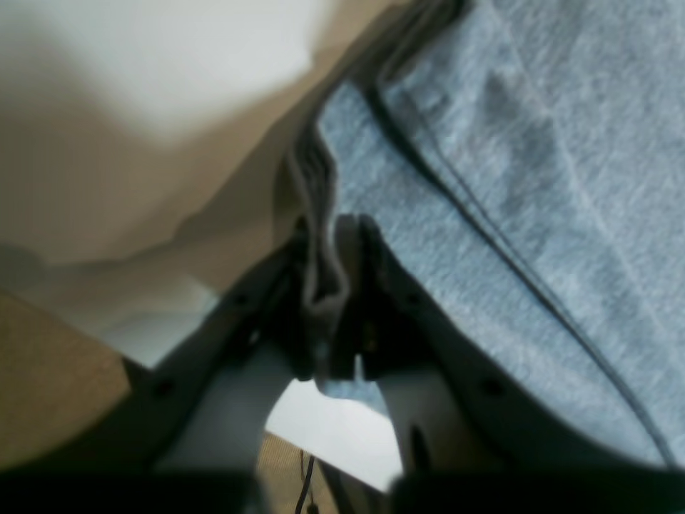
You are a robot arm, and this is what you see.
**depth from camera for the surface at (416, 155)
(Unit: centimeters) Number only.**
13.7

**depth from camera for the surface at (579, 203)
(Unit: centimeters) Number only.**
16.5

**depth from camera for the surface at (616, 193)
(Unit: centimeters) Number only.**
17.4

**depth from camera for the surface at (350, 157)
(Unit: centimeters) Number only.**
13.1

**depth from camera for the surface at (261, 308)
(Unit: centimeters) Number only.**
8.1

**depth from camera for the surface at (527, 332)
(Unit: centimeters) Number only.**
17.7

